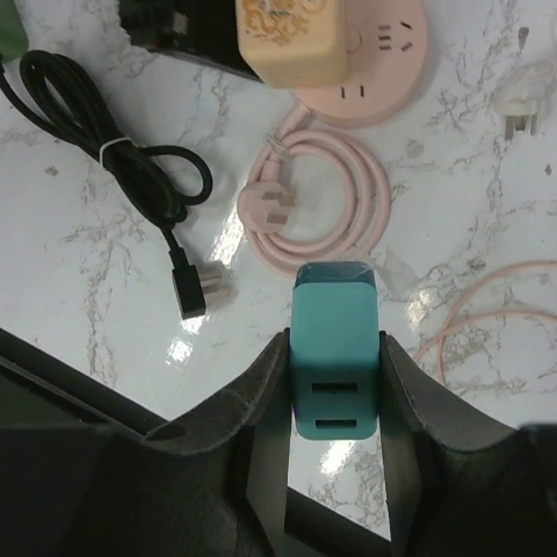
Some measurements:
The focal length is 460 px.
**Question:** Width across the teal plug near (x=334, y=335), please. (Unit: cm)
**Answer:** 2.5 cm

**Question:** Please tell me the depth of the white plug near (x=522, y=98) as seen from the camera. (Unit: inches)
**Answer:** 11.5 in

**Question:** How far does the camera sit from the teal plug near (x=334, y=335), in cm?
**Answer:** 12.9 cm

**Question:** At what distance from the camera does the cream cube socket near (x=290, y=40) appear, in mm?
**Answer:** 245 mm

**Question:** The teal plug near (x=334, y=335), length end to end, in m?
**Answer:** 0.055 m

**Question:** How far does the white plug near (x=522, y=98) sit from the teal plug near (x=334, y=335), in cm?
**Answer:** 24.1 cm

